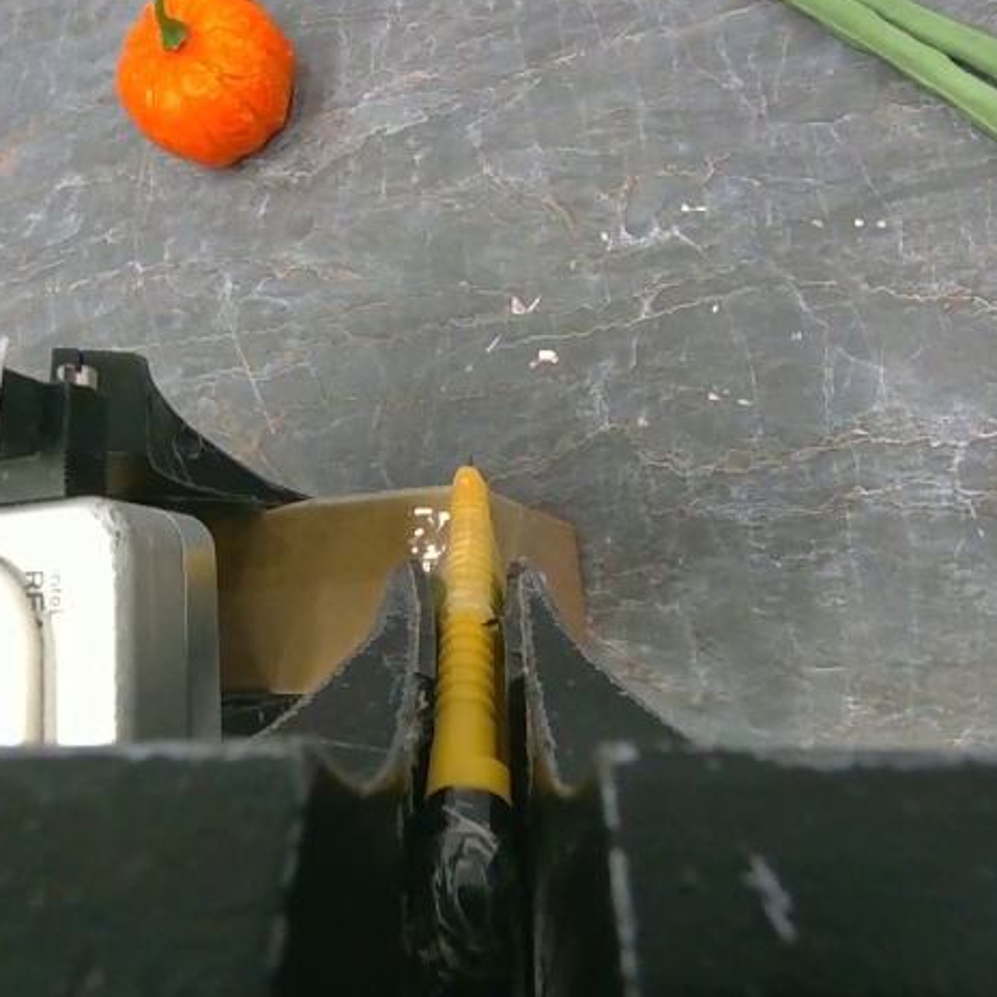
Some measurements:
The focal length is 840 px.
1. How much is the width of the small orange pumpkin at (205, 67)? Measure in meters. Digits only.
0.075
